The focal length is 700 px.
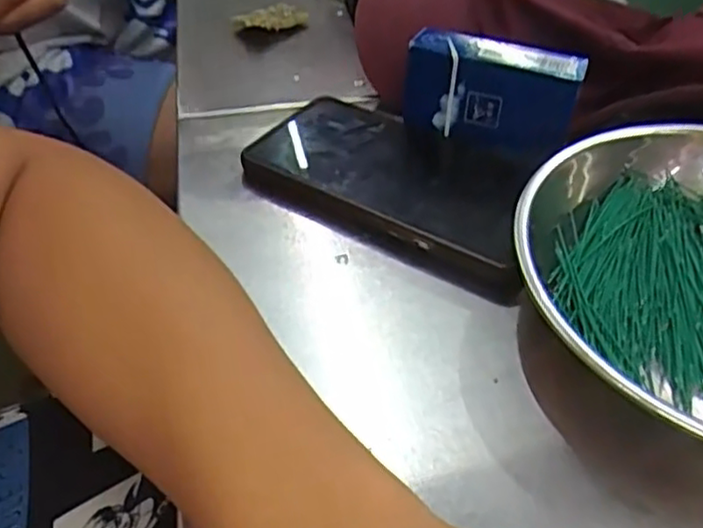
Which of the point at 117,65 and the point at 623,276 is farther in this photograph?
the point at 117,65

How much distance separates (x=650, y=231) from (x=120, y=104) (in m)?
0.552

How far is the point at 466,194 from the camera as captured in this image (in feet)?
1.147

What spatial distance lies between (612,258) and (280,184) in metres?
0.167

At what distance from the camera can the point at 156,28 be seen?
898 millimetres

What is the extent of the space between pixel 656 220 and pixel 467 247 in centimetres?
9.6

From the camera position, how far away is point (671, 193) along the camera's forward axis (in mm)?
348

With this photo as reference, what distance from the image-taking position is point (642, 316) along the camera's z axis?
0.963 feet

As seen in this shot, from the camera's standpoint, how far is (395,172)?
0.354 metres

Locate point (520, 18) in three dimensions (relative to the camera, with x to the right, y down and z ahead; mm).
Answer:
(95, -138, 390)

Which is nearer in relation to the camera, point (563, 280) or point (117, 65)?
point (563, 280)

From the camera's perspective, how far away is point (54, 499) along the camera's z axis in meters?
0.356

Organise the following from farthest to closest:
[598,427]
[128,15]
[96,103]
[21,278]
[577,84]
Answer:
[128,15], [96,103], [577,84], [598,427], [21,278]

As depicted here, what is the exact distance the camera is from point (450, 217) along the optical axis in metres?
0.333

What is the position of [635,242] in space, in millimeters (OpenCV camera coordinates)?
(132, -10, 322)

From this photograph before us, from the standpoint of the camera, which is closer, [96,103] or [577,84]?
[577,84]

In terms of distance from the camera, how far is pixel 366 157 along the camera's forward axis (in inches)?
14.44

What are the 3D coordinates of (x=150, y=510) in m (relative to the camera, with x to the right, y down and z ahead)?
(-0.103, 0.126, 0.356)

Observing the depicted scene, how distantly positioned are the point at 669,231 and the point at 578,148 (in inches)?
2.30

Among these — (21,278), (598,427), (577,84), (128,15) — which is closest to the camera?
(21,278)

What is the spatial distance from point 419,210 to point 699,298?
0.426 feet

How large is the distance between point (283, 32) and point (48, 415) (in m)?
0.299

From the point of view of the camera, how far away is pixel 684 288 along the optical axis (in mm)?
307
